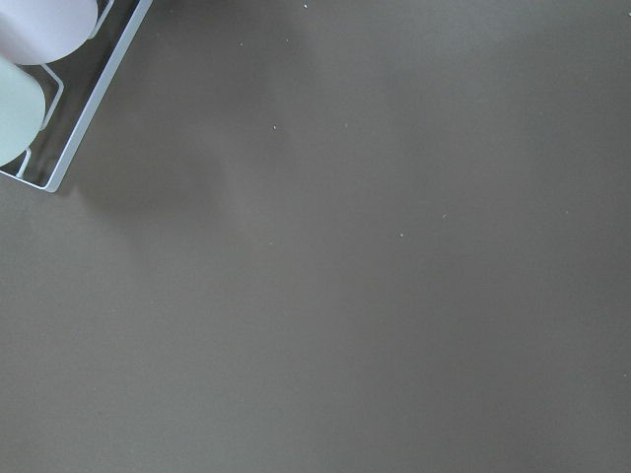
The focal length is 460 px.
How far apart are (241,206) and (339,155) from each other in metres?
0.091

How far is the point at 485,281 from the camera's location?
37.4cm

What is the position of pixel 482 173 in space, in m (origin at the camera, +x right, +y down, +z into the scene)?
(0.139, -0.054, 0.382)

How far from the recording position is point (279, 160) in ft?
1.236

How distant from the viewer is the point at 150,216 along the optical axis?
369 mm

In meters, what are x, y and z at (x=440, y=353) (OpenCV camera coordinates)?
(0.099, 0.091, 0.367)

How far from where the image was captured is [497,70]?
1.281 ft

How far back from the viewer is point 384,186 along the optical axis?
14.88 inches

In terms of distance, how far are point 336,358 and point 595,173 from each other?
0.874ft

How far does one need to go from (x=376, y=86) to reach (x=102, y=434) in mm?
354

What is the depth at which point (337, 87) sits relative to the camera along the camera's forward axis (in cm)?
38.4

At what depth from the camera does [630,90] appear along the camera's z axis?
39.3 centimetres

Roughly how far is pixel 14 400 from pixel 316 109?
13.04 inches

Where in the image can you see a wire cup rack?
(80, 127)

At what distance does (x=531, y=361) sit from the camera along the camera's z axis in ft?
1.212
